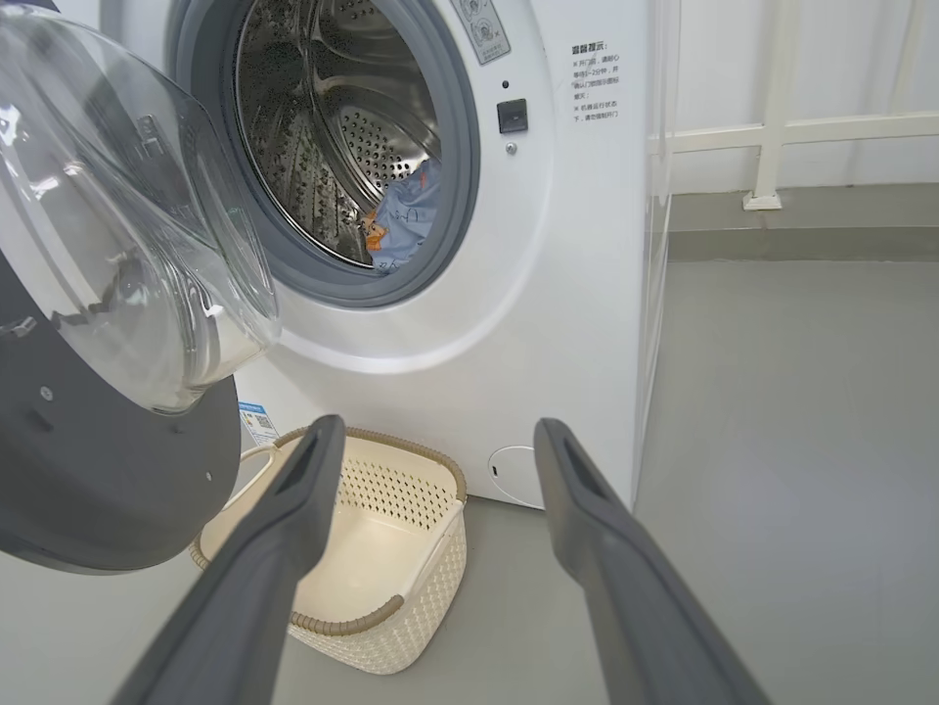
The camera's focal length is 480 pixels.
Estimate the printed notice at pixel column 596, row 62's real width, not how big it looks in the image. Measure in cm. -> roughly 2.9 cm
Camera-wise, the cream basket or the whole washing machine at pixel column 469, row 344, which is closer? -> the whole washing machine
What depth does the camera see the printed notice at pixel column 596, row 62 at in cm? -> roughly 29.8 cm
